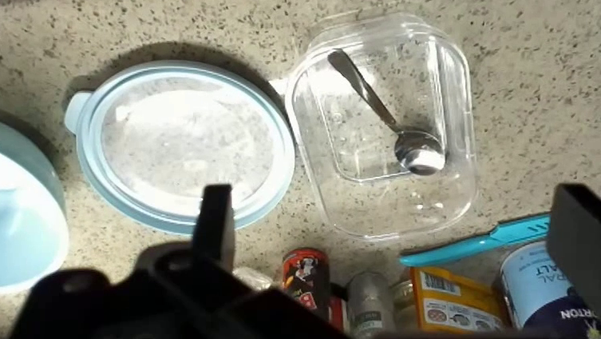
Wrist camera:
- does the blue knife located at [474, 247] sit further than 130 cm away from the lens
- No
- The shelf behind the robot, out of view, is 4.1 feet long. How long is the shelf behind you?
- The shelf behind me is 4.1 feet long.
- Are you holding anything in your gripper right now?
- No, my gripper's fingers are apart with nothing visible between them that I'm holding.
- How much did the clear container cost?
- Can't tell from the photo.
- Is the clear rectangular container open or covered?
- It is open, with no lid on it.
